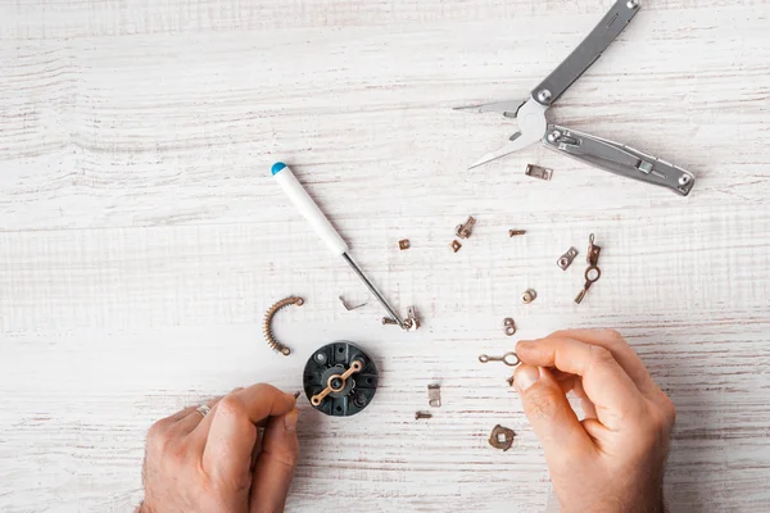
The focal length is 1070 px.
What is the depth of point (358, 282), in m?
0.693
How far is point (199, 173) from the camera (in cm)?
69.7
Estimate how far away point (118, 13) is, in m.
0.700
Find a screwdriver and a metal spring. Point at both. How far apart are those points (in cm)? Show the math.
Screwdriver: at (325, 230), depth ≈ 68.1 cm
Metal spring: at (270, 321), depth ≈ 69.5 cm
Offset across the image ≈ 7.0 cm
Depth offset = 69.5 - 68.1 = 1.4 cm
Straight-line distance = sqrt(offset across the image^2 + depth offset^2) = sqrt(7.0^2 + 1.4^2) = 7.1 cm
